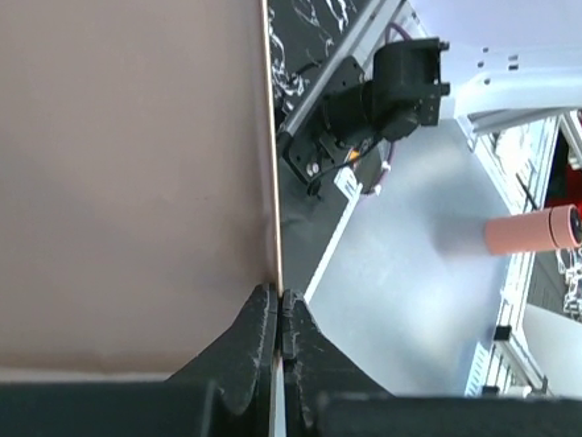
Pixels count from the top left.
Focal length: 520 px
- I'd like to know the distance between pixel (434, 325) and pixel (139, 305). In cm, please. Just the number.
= 63.3
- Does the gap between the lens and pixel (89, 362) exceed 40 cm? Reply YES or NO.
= NO
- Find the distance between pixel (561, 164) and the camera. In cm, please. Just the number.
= 136.1
